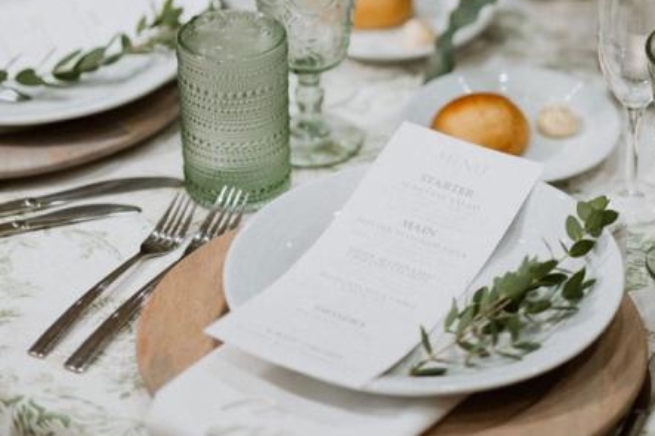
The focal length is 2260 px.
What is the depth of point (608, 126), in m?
1.690
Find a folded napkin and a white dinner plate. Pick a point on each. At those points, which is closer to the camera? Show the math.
Folded napkin: pixel (289, 429), depth ≈ 136.4 cm
White dinner plate: pixel (516, 244), depth ≈ 151.6 cm
Comparison: 136.4 < 151.6
Closer: folded napkin
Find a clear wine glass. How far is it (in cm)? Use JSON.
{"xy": [626, 53], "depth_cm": 158.6}
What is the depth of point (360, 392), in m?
1.394
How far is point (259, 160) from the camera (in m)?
1.612
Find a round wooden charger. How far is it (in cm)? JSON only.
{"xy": [465, 430], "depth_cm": 137.0}
